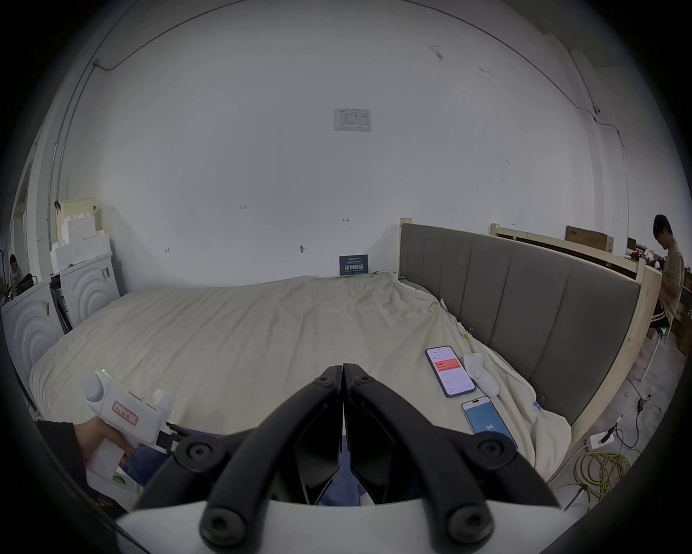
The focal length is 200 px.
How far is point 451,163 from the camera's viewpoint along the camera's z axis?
1.141 m

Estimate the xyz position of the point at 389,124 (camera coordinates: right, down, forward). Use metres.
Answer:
(0.268, -0.949, 1.030)

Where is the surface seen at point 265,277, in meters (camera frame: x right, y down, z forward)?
(-0.501, 0.000, 1.211)

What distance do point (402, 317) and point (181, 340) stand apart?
0.787 meters

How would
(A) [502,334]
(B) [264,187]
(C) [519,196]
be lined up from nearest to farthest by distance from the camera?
1. (A) [502,334]
2. (B) [264,187]
3. (C) [519,196]

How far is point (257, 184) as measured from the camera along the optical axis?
1045 millimetres

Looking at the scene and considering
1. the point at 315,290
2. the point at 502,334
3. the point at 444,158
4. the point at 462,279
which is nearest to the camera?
the point at 502,334

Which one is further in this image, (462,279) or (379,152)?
(379,152)

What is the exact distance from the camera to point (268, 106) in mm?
897

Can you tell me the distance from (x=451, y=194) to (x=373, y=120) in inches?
27.74

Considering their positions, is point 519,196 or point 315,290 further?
point 519,196

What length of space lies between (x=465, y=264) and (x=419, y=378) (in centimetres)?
37.2

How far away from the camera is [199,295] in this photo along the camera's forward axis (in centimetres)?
96.2

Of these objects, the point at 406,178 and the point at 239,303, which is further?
the point at 406,178

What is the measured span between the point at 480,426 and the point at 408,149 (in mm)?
1371

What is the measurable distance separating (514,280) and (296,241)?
1.083 meters

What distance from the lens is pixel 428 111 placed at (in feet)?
3.321

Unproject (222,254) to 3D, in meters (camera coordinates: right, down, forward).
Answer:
(-0.774, -0.147, 1.130)

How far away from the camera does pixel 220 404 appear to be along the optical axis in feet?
1.125

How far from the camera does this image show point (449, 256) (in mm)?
659

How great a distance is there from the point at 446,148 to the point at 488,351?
1305mm

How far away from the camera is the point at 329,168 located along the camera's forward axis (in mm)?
1080

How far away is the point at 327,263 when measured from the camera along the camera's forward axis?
48.99 inches
